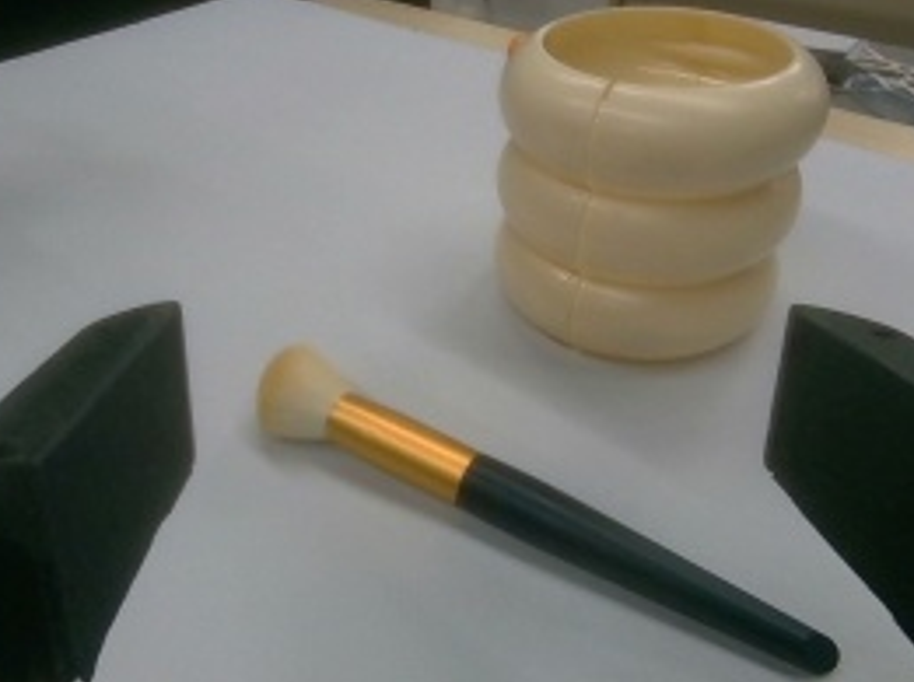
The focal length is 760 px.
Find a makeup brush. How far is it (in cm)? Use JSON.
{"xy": [313, 410], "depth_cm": 23.4}
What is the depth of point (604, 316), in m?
0.256
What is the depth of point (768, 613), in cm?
18.3
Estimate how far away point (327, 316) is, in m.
0.301
